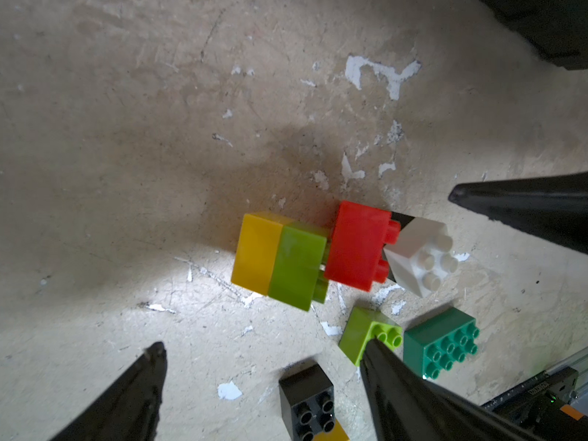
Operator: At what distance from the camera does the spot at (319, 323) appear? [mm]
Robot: 177
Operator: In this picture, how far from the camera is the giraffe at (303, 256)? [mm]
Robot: 110
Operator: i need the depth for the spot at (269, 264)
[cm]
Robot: 11.1
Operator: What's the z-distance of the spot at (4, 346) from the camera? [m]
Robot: 0.097
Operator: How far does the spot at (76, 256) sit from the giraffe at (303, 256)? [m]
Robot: 0.103
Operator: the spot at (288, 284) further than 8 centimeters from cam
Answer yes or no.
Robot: Yes
